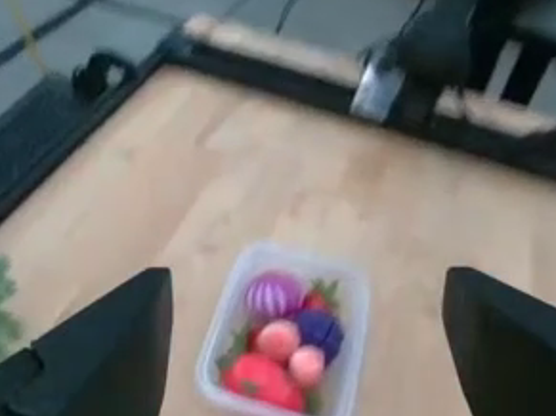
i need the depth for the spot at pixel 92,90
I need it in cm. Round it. About 84 cm from the camera.
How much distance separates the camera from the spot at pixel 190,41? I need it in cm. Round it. It's roughly 93 cm from the lens.
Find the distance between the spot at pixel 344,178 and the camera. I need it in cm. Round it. Close to 76 cm.
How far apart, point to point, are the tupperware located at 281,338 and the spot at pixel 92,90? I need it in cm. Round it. Roughly 51 cm.
